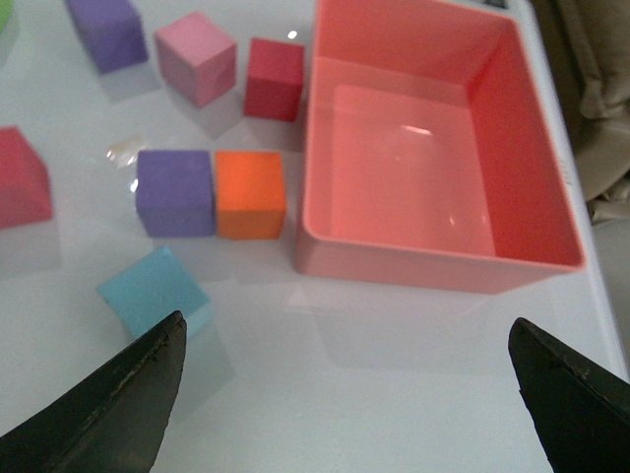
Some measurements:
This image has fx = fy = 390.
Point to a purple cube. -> (175, 192)
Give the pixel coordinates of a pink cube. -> (195, 58)
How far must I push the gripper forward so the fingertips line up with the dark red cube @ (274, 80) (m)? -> 0.343
